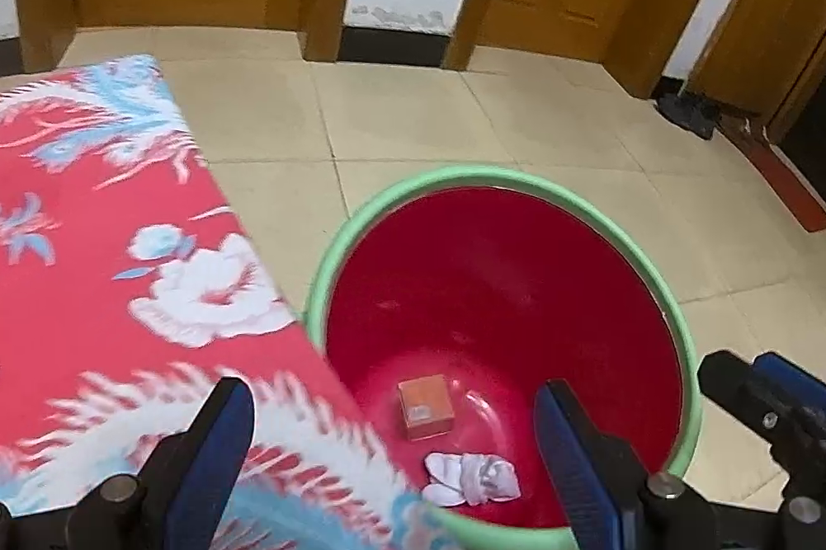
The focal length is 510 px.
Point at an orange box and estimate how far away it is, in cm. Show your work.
Position in the image: (426, 408)
Endpoints: (399, 411), (452, 402)
Size in pixels = √((452 - 399)² + (411 - 402)²) = 54 px
Physical size ≈ 4.9 cm
Distance from the camera = focal length · physical size / size in pixels = 510 · 4.9 / 54 = 46.3 cm
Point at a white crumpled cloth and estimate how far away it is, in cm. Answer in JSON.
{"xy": [471, 478], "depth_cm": 42.2}
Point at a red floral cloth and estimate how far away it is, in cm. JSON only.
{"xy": [59, 287], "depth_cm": 19.5}
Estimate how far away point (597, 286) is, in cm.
35.8
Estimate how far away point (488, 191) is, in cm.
34.1
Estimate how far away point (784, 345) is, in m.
1.113
